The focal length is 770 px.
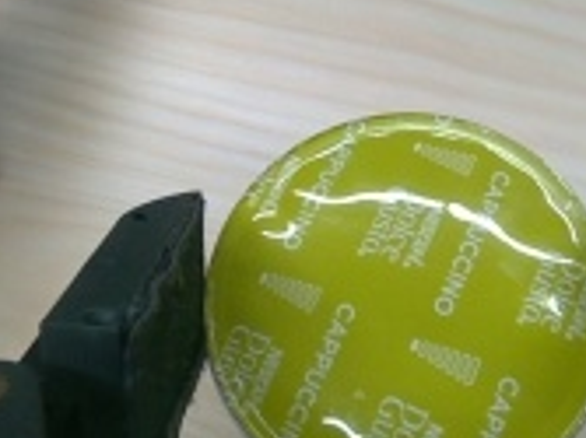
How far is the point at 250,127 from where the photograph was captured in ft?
0.657

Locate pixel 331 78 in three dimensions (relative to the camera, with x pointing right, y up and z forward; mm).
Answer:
(11, 38, 204)

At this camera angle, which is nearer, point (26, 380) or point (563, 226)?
point (26, 380)

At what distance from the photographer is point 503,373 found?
86 mm

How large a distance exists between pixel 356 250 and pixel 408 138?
0.59 inches

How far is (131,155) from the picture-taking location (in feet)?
0.656

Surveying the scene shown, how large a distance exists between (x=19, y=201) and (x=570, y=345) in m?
0.152

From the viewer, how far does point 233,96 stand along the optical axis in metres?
0.205

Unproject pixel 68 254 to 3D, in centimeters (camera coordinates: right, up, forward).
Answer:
(-5.5, -0.8, 19.0)

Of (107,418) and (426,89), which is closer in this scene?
(107,418)

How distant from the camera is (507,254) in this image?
0.089 m

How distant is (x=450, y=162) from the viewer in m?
0.091

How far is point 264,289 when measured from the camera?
3.64 inches

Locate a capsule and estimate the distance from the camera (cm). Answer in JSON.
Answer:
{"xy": [412, 310], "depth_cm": 8.9}

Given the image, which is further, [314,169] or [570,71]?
[570,71]

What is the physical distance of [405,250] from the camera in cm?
9.0
